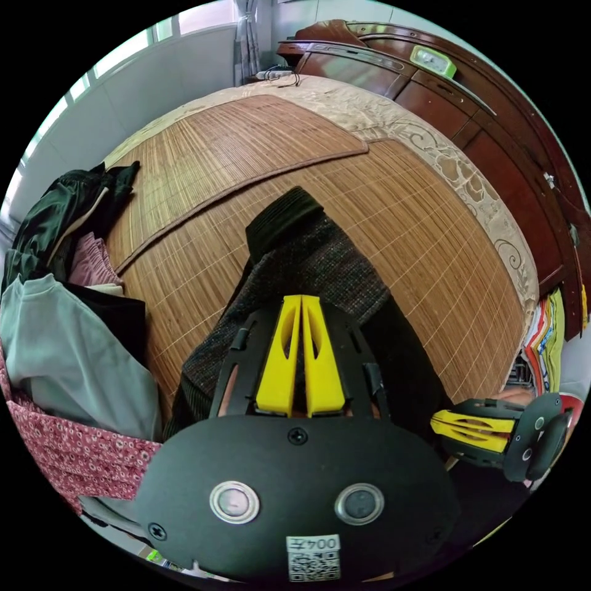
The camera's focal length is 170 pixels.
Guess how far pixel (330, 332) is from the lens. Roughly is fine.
9 cm

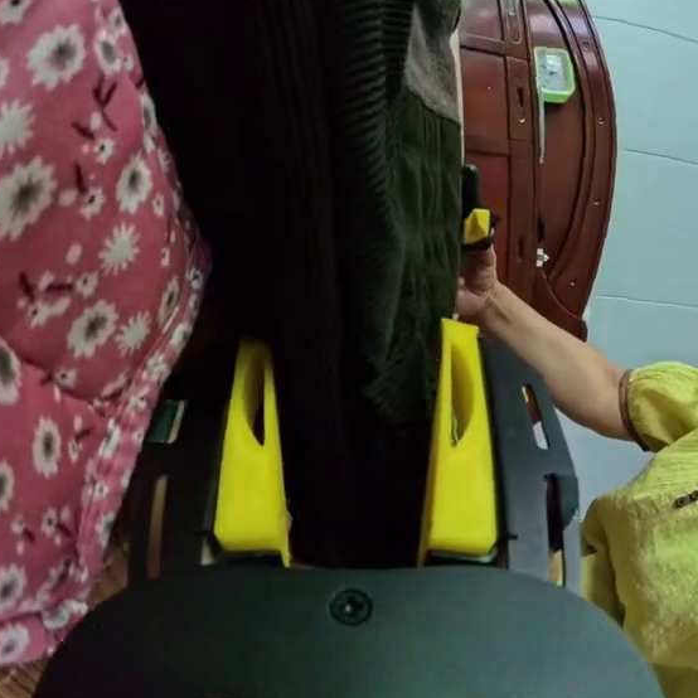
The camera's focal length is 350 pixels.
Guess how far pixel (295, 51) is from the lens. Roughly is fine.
6 cm

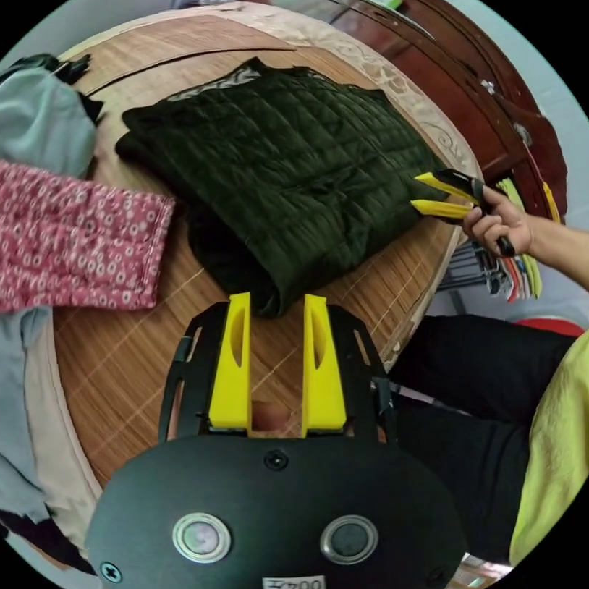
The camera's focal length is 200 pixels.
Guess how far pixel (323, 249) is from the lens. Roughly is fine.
20 cm

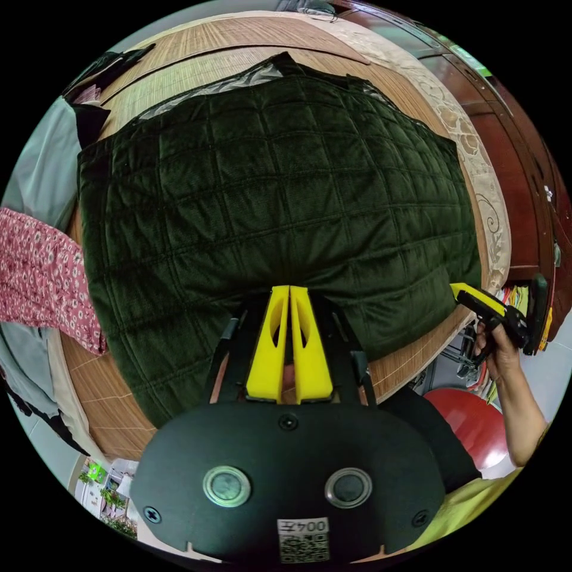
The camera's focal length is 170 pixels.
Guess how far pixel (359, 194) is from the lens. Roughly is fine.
13 cm

